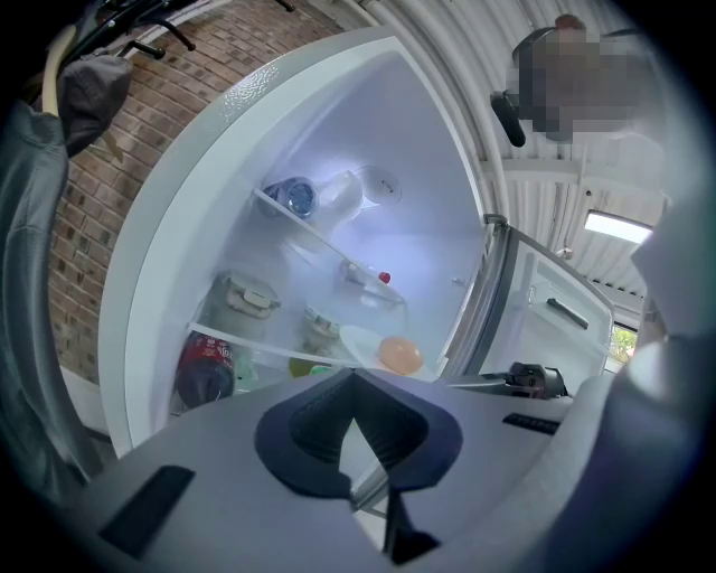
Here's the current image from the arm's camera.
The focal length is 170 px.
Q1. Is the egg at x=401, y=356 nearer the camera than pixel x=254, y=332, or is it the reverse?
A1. The egg at x=401, y=356

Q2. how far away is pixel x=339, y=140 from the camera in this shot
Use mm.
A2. 281 millimetres

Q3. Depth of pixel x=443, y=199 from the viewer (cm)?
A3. 32.0 centimetres

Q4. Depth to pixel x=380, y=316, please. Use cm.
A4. 47.1 centimetres

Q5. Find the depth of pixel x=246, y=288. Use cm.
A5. 29.9 centimetres

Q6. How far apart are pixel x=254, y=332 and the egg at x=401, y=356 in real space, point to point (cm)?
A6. 32.7 centimetres

